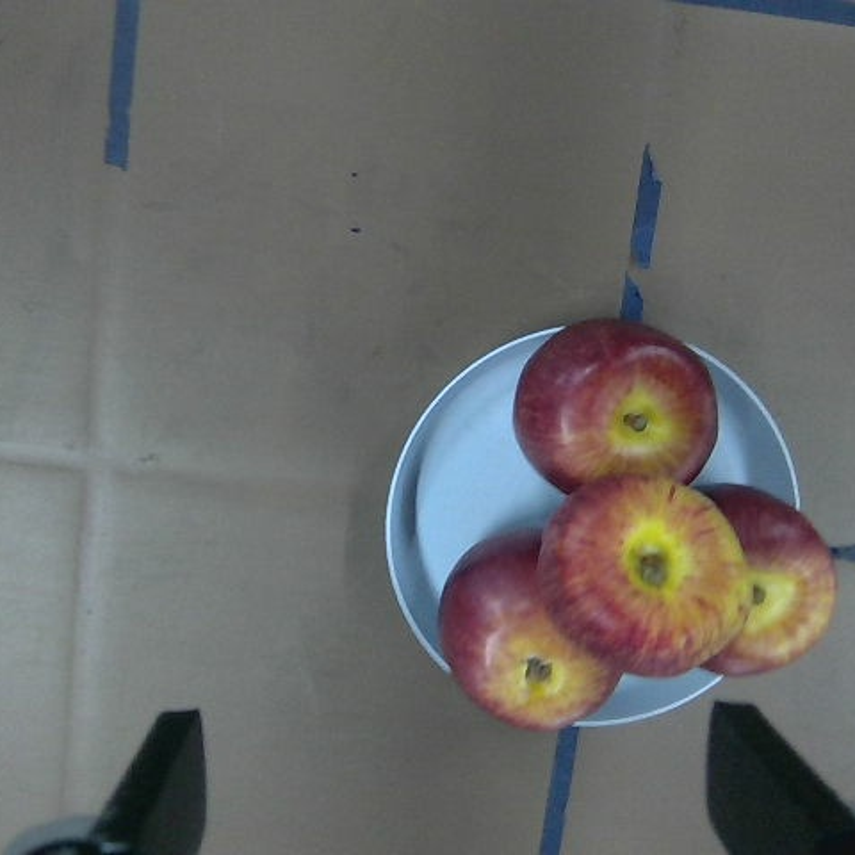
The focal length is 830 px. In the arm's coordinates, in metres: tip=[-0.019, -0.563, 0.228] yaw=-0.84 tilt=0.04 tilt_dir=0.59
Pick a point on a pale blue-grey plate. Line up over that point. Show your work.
Pale blue-grey plate: pixel (469, 483)
Going straight down, the gripper lands at: (418, 526)
Error right in the picture ≈ 0.024 m
Error up in the picture ≈ 0.019 m
Picture right, in the arm's axes = (cos(yaw), sin(yaw)) = (cos(-0.84), sin(-0.84)) = (0.667, -0.745)
Picture up, in the arm's axes = (-sin(yaw), cos(yaw)) = (0.745, 0.667)
Move = error right × picture right + error up × picture up = 0.024 × (0.667, -0.745) + 0.019 × (0.745, 0.667) = (0.030, -0.005) m
Goal = tip + move = (-0.019, -0.563) + (0.030, -0.005) = (0.011, -0.568) m
Length of the move = √(0.030² + (-0.005)²) = 0.030 m
Already lined up (within 0.02 m)? 0.030 ≥ 0.02, so no
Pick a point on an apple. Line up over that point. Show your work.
Apple: pixel (640, 574)
Going straight down, the gripper lands at: (418, 526)
Error right in the picture ≈ 0.072 m
Error up in the picture ≈ 0.000 m
Picture right, in the arm's axes = (cos(yaw), sin(yaw)) = (cos(-0.84), sin(-0.84)) = (0.667, -0.745)
Picture up, in the arm's axes = (-sin(yaw), cos(yaw)) = (0.745, 0.667)
Move = error right × picture right + error up × picture up = 0.072 × (0.667, -0.745) + 0.000 × (0.745, 0.667) = (0.048, -0.054) m
Goal = tip + move = (-0.019, -0.563) + (0.048, -0.054) = (0.029, -0.617) m
Length of the move = √(0.048² + (-0.054)²) = 0.072 m
Already lined up (within 0.02 m)? 0.072 ≥ 0.02, so no
